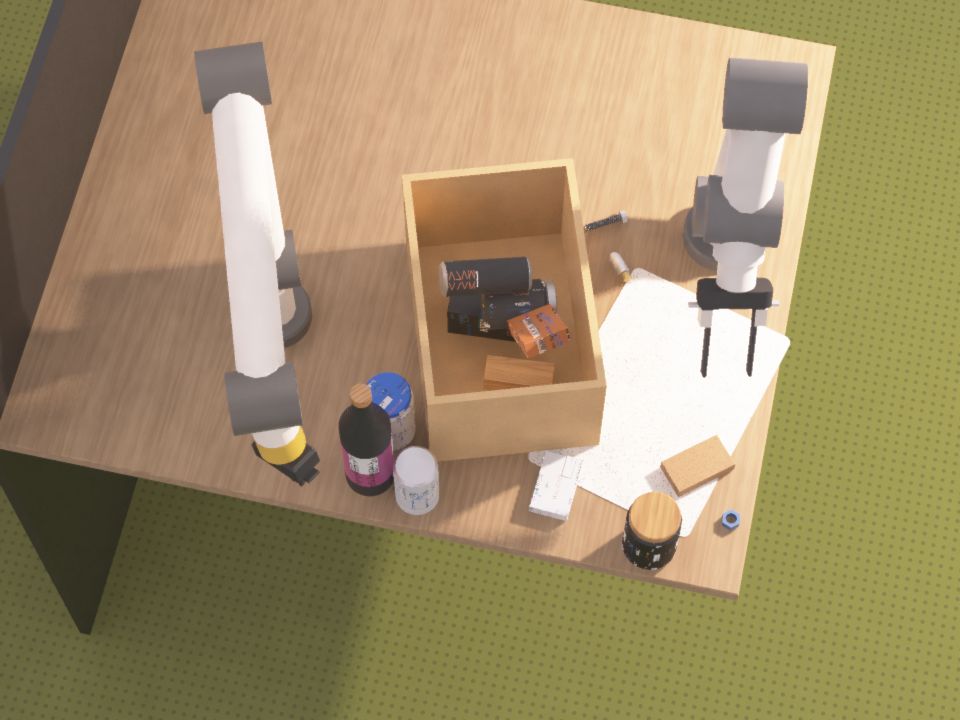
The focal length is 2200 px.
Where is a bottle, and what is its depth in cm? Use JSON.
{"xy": [366, 444], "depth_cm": 316.4}
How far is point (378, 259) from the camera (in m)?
3.51
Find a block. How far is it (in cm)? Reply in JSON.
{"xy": [516, 373], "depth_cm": 338.1}
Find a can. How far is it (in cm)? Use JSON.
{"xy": [485, 276], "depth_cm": 326.9}
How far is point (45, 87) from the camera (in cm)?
328.8
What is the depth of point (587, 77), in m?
3.65
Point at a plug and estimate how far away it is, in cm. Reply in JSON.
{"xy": [620, 266], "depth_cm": 348.1}
